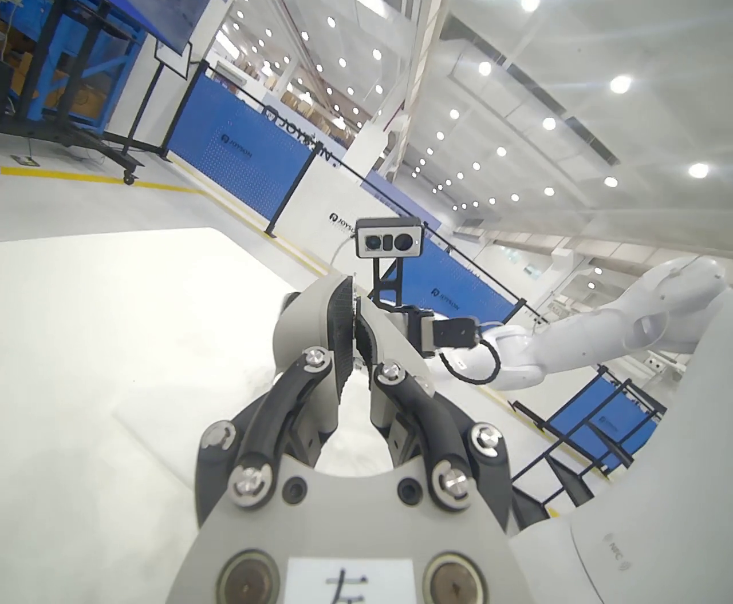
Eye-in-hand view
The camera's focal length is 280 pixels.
What's the depth of the spot at pixel column 572, row 115 in this frame?
11.5 feet

How far is the spot at pixel column 338, row 198 away from the spot at pixel column 204, row 46?
6.3 feet

Which of the spot at pixel column 374, row 245 and the spot at pixel column 204, row 46 is the camera farther from?
the spot at pixel column 204, row 46

State how much farther from the camera the spot at pixel column 568, row 199 is than the spot at pixel column 308, row 153.
6.8 feet

